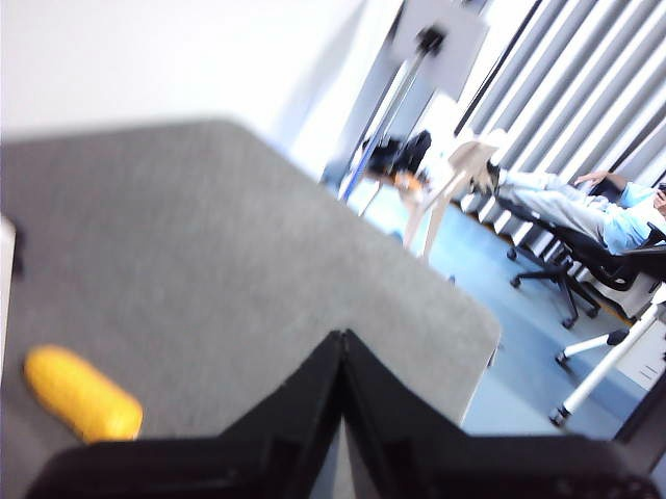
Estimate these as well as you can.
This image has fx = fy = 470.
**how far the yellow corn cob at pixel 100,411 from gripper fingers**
0.397 meters

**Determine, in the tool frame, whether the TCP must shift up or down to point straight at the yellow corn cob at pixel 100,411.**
down

